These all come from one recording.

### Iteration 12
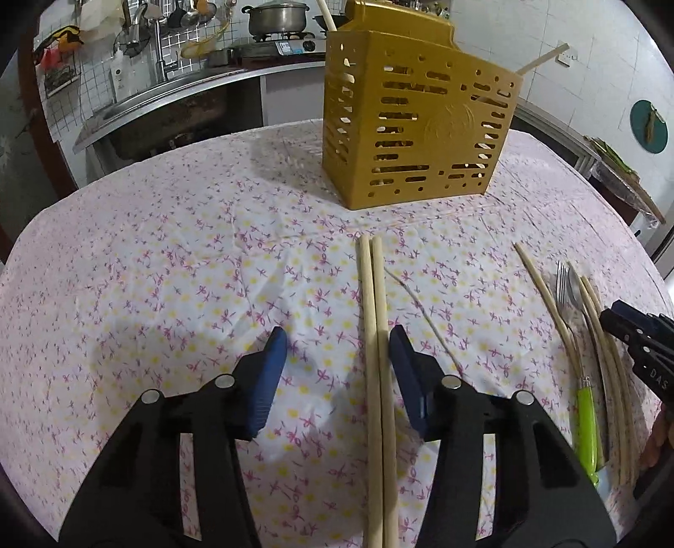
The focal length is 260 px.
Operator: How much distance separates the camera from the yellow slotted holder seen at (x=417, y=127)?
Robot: 15.0 centimetres
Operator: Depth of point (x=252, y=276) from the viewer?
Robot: 14.6 centimetres

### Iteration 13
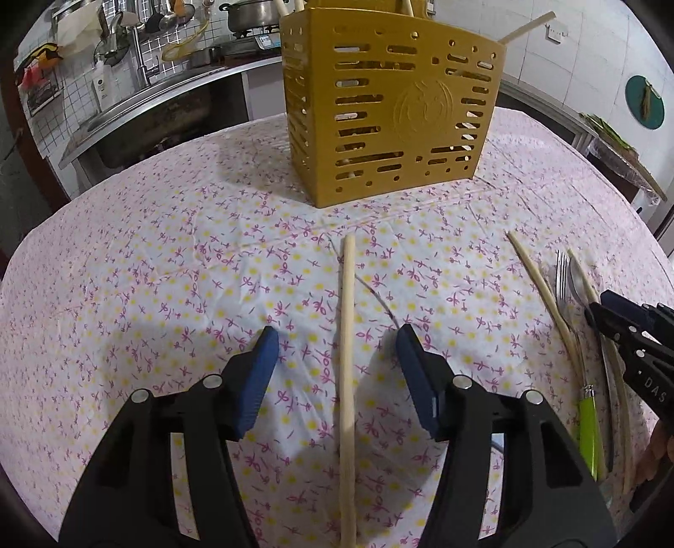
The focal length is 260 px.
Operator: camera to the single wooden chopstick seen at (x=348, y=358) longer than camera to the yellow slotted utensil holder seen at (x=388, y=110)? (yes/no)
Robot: no
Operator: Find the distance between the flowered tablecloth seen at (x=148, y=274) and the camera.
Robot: 13.6 centimetres
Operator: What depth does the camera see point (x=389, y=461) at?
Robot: 8.5 centimetres

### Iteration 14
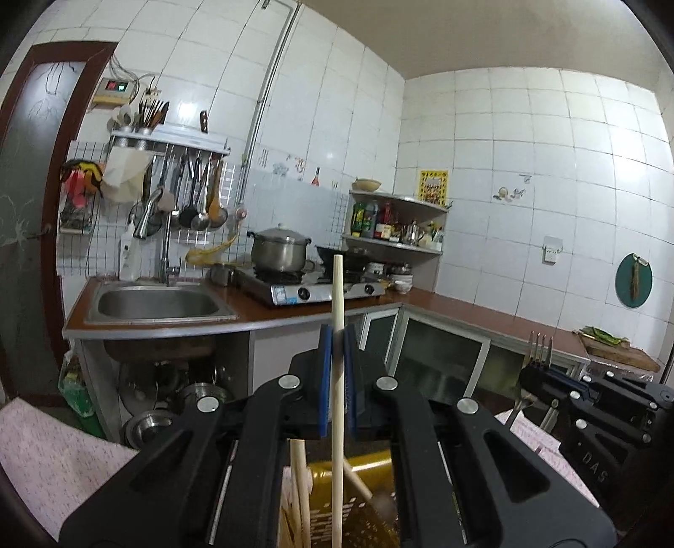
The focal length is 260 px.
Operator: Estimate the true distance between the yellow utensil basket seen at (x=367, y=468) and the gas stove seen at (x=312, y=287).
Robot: 90.5 centimetres
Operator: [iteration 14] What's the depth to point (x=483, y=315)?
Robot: 135.1 centimetres
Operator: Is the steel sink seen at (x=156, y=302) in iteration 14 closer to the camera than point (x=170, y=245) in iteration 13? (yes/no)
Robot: no
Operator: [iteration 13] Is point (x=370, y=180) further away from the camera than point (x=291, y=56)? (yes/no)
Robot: yes
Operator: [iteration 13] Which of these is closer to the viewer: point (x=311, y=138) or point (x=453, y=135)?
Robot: point (x=311, y=138)
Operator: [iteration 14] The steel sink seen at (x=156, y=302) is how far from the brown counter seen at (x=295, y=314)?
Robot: 52.5 centimetres
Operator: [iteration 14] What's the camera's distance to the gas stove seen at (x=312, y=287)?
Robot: 104.4 centimetres
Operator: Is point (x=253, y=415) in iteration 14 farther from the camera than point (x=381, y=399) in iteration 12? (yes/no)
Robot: no
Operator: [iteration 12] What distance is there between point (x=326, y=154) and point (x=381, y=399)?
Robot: 19.1 centimetres
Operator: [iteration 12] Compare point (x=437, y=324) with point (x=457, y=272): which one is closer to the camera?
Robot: point (x=437, y=324)
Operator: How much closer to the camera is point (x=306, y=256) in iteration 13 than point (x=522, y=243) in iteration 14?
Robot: 124.5 centimetres
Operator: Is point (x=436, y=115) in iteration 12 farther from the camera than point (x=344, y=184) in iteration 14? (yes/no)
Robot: no
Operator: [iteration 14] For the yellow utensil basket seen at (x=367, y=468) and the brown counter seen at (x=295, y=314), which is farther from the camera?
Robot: the brown counter
